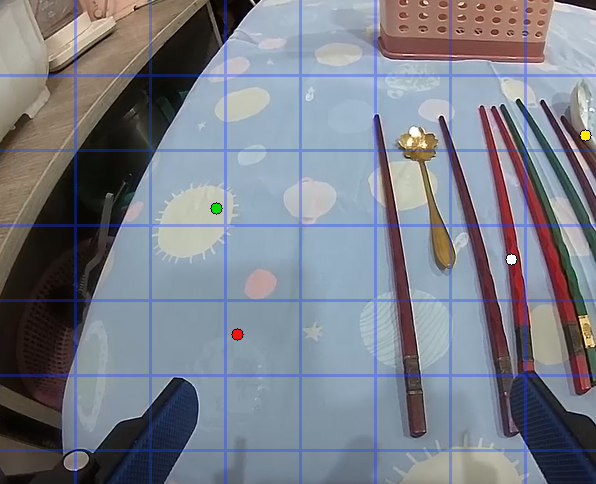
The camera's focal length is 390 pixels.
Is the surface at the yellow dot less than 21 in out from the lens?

yes

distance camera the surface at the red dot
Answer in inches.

8.2 in

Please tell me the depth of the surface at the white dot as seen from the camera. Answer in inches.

7.7 in

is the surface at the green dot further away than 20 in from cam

no

